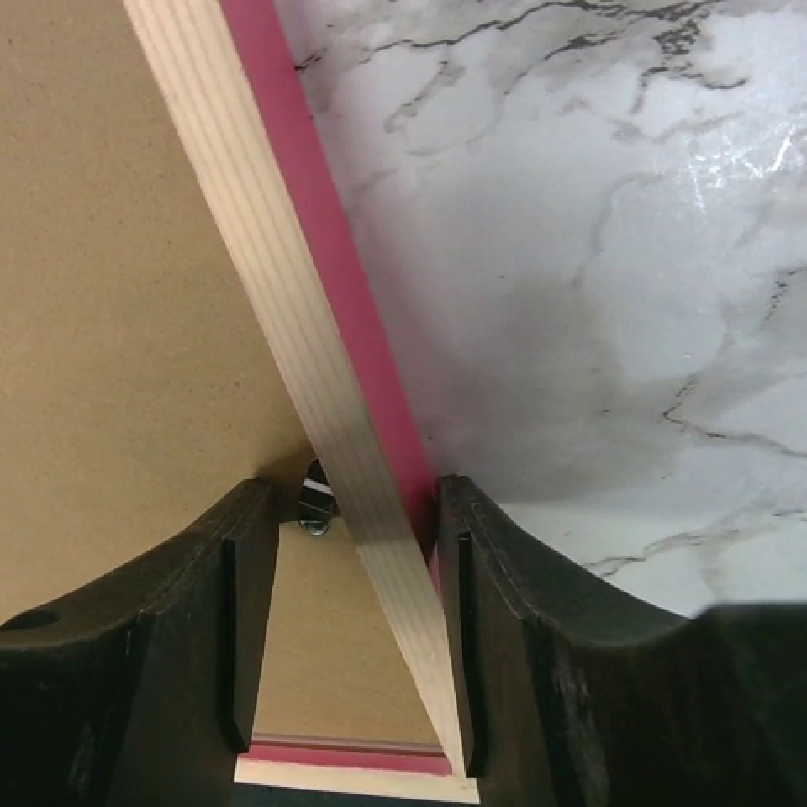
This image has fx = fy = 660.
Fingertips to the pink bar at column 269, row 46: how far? 9.0 cm.
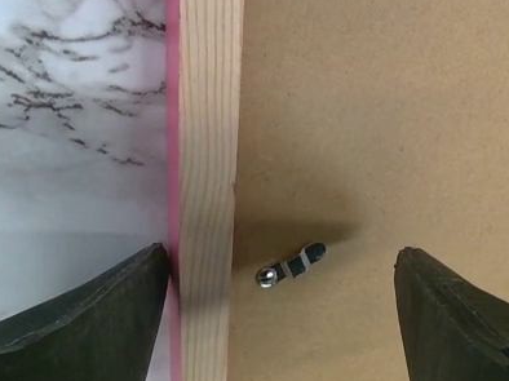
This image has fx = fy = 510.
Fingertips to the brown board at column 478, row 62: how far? 8.9 cm.
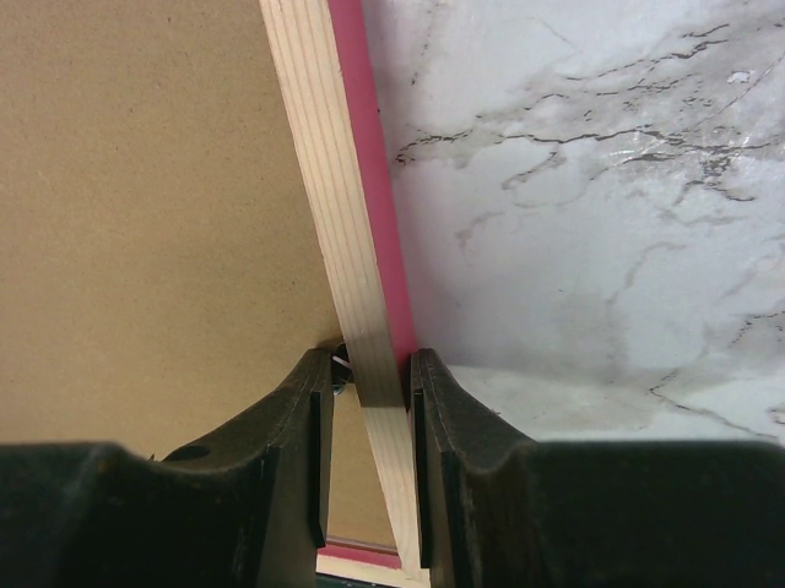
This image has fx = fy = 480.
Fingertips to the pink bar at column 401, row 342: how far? 1.2 cm.
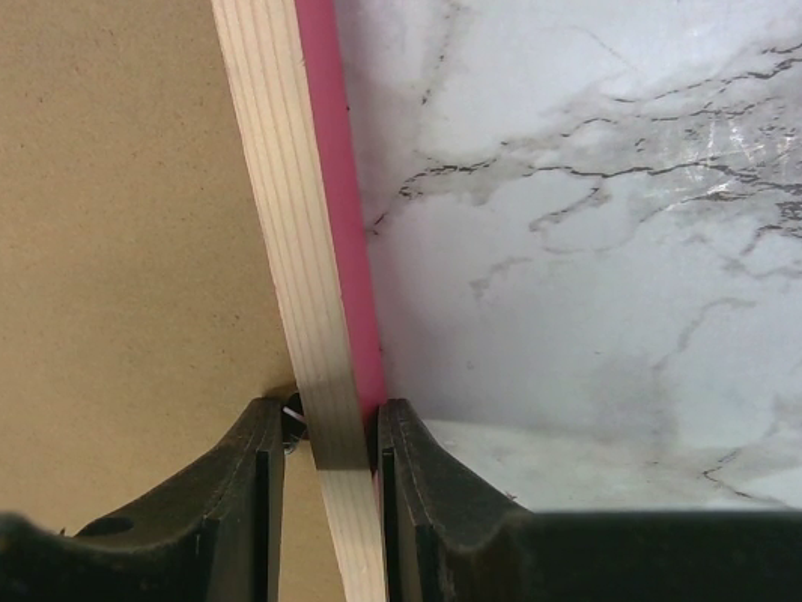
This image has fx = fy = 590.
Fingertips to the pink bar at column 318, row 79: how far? 7.8 cm.
